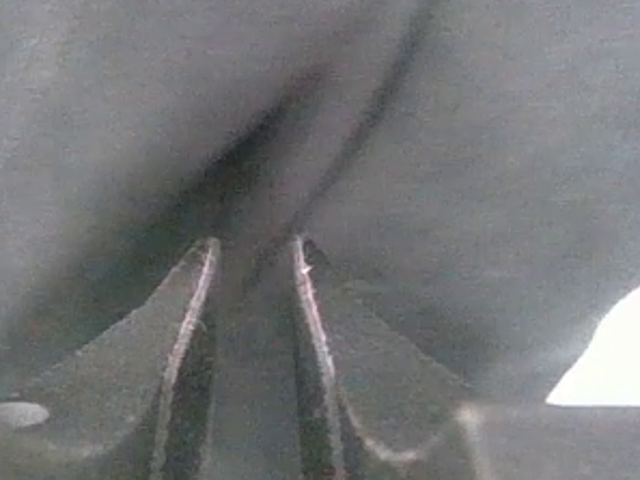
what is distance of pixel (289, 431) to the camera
about 16.4 centimetres
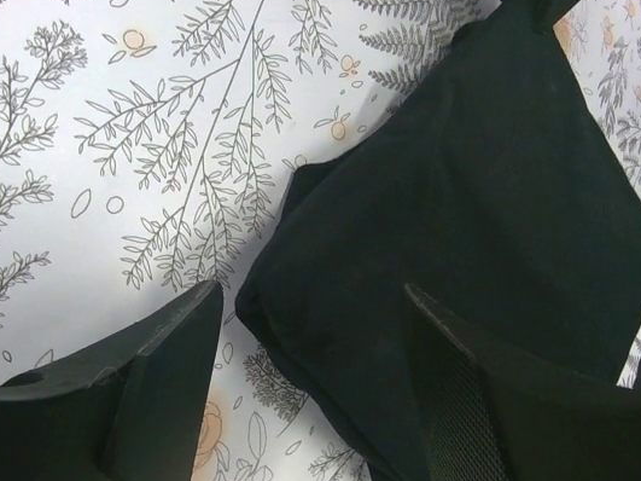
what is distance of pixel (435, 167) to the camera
about 20.9 centimetres
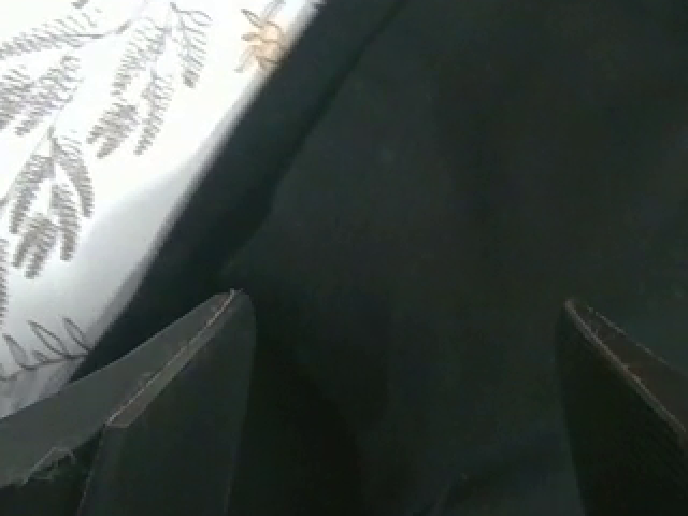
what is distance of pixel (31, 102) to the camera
about 16.4 centimetres
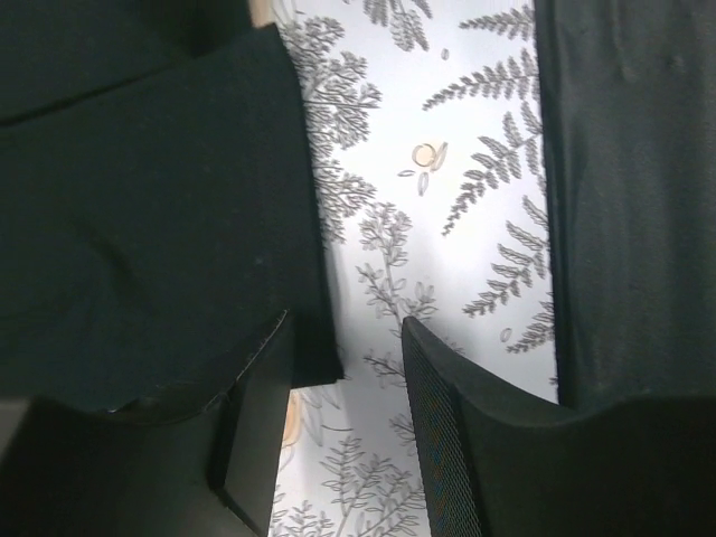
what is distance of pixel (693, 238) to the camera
about 13.8 centimetres
